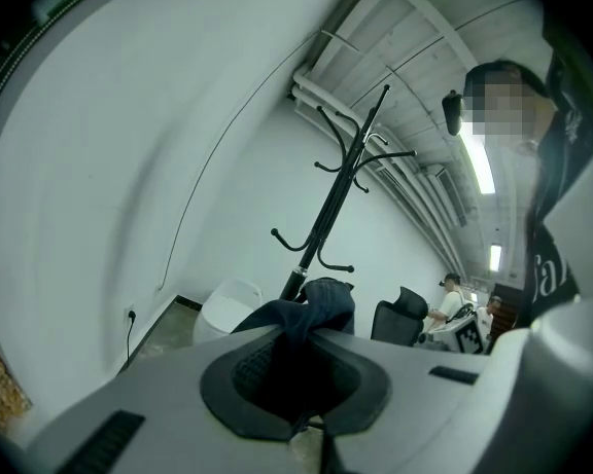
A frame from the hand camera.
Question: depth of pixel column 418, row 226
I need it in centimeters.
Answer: 244

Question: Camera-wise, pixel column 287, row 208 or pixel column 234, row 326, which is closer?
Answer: pixel column 234, row 326

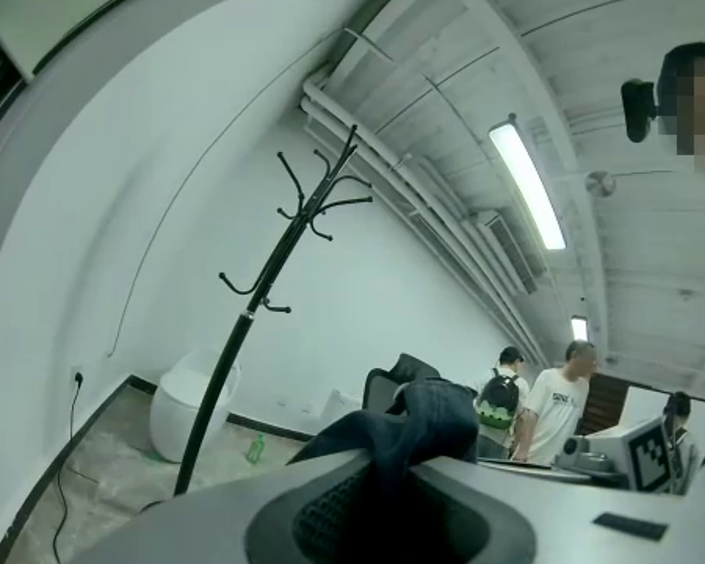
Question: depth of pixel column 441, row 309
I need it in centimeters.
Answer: 279

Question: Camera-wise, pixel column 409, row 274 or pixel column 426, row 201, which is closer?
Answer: pixel column 426, row 201

